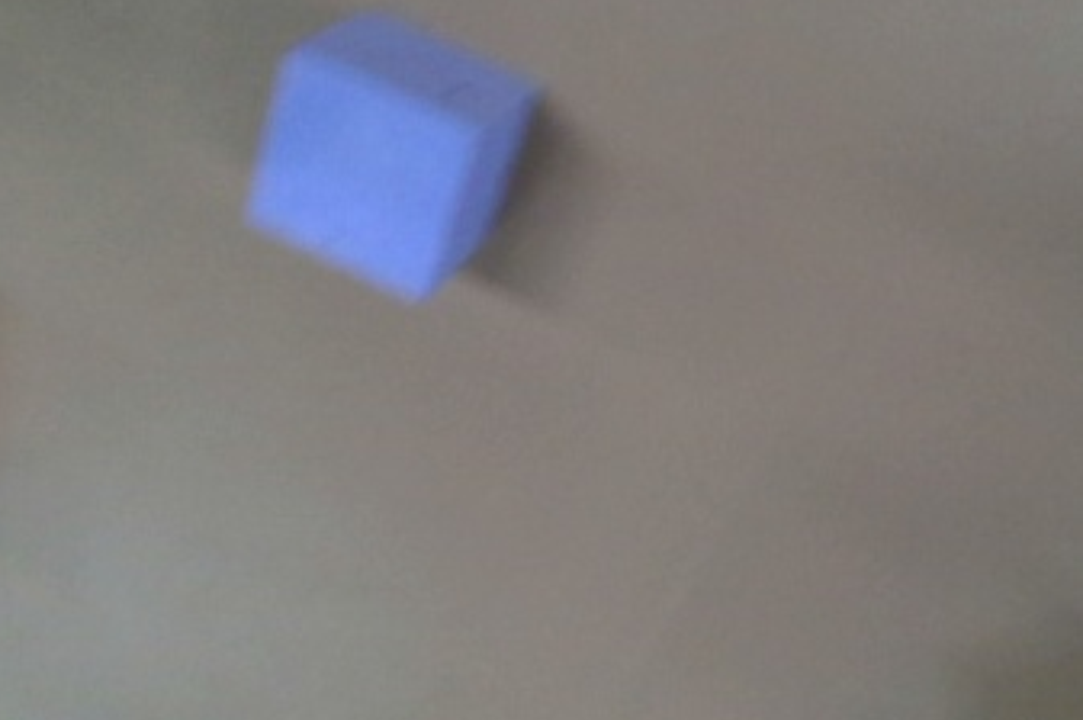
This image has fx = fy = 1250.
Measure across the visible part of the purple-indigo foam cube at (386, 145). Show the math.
Real span ≈ 8.1 cm
Endpoints: (335, 260), (435, 37)
Span in pixels = √((435 - 335)² + (260 - 37)²) = 244 px
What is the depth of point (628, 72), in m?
0.405
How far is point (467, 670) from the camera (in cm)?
54.1
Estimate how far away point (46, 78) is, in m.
0.454
